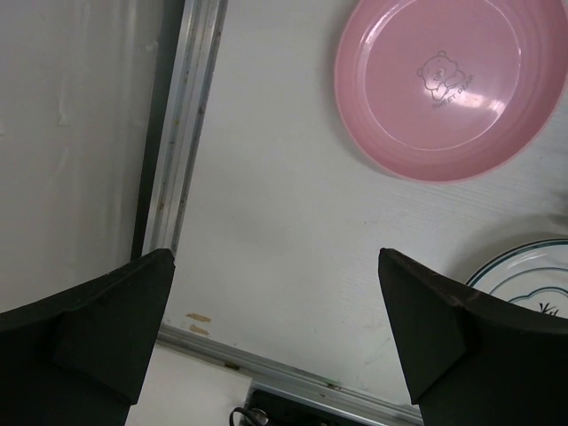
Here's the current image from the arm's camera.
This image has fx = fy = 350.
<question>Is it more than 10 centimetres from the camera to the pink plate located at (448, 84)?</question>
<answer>Yep.</answer>
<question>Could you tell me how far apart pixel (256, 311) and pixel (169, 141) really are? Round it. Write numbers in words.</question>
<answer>Twenty-three centimetres.</answer>
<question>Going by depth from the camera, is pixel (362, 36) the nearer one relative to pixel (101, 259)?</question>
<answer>Yep.</answer>
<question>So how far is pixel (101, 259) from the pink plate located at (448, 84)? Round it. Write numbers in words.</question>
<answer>Forty-three centimetres.</answer>
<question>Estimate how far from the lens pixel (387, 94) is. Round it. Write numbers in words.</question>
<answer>Thirty-three centimetres.</answer>
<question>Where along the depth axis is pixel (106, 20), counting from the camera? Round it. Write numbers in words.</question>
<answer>Thirty-one centimetres.</answer>
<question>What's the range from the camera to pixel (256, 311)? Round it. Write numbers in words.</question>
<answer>Forty-three centimetres.</answer>
